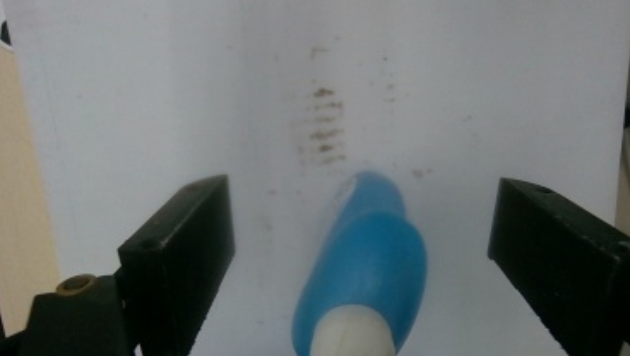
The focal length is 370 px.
Query: Is the bottle near (365, 276) farther from the camera than the spot at pixel (451, 160)?
A. Yes B. No
Result: B
Query: how far away is the spot at pixel (64, 165) from the camera in this shot
A. 179mm B. 340mm C. 94mm D. 645mm
Result: B
Query: What depth does the camera see the spot at pixel (533, 67) at?
A. 286mm B. 159mm
Result: A
